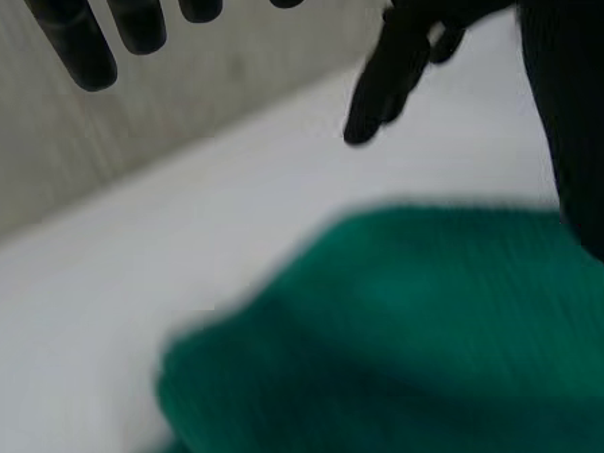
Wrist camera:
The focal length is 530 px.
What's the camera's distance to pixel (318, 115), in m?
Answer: About 0.601 m.
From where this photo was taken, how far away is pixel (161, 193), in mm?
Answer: About 544 mm.
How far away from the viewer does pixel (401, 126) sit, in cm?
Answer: About 47.9 cm.
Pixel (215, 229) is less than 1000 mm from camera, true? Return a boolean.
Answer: True
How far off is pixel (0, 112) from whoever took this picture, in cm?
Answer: About 56.9 cm.
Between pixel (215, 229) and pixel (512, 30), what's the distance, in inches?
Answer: About 18.5 in.
